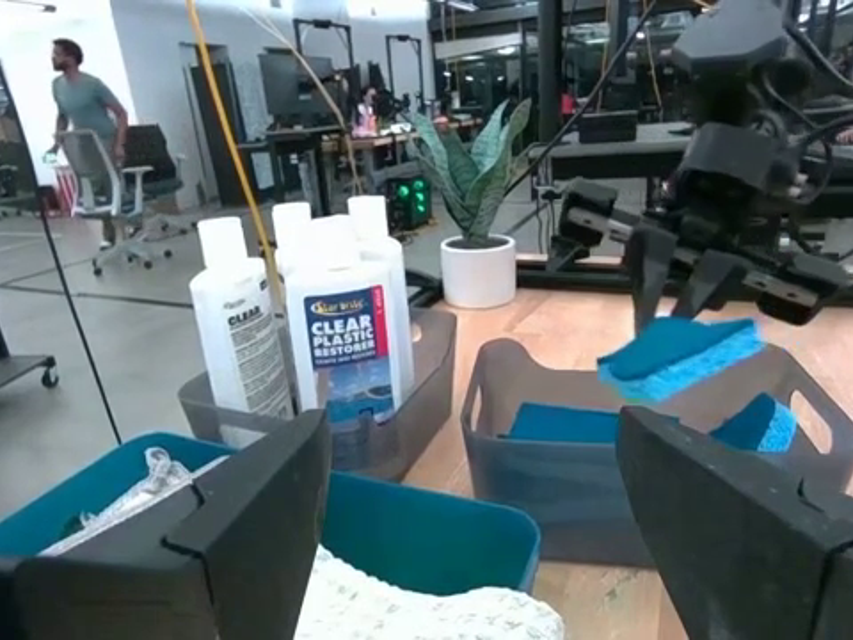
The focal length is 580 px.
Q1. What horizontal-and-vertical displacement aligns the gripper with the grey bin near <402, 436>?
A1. 2.1 cm left, then 14.6 cm down.

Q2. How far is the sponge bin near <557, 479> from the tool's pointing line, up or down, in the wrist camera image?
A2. 13.1 cm down.

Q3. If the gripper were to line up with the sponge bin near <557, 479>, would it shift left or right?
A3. Right.

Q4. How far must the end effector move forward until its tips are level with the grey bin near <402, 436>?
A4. 24.2 cm.

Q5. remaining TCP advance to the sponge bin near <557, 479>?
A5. 17.2 cm.

